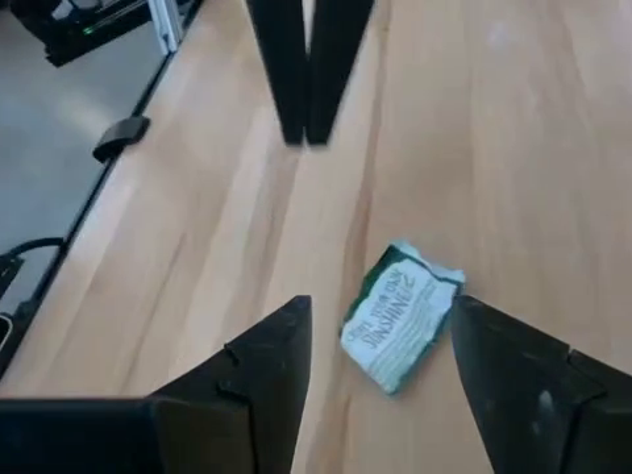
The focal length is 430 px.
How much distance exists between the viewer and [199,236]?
24.7 cm

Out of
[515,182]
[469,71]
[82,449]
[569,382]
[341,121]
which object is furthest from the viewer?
[341,121]

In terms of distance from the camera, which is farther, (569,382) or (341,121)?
(341,121)

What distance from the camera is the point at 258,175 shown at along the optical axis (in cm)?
25.2

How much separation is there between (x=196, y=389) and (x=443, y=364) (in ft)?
0.34

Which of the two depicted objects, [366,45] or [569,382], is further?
[366,45]

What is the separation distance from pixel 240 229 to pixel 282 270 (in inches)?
1.73

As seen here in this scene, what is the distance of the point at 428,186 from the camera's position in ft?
0.62

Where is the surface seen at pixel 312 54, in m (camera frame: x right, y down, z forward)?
(-0.001, -0.035, 0.082)

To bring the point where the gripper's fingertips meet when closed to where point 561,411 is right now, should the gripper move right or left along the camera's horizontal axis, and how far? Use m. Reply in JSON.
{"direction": "right", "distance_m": 0.019}

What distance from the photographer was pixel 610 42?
183 mm

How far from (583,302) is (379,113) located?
0.14 meters

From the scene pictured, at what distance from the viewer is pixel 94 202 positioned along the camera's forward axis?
1.100 ft

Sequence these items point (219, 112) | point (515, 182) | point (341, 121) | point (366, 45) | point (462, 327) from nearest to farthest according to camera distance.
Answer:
point (462, 327)
point (515, 182)
point (341, 121)
point (366, 45)
point (219, 112)

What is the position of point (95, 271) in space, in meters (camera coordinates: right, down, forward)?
(-0.141, 0.022, 0.279)

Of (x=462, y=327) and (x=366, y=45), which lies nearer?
(x=462, y=327)

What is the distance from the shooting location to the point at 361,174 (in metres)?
0.21

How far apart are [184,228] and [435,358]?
0.557 feet

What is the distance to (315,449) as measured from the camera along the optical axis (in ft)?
0.49

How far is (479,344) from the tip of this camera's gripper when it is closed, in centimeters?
2.8

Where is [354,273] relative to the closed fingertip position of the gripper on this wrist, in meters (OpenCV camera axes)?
(0.000, -0.004, 0.073)

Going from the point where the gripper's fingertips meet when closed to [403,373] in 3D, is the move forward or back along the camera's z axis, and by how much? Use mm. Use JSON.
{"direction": "forward", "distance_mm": 35}

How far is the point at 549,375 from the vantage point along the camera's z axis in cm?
6.3

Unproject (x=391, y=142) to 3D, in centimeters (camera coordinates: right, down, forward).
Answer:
(3.9, -4.8, 21.4)

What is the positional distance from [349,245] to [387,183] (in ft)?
0.12

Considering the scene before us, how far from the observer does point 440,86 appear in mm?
220

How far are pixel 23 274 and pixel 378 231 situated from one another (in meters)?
0.25
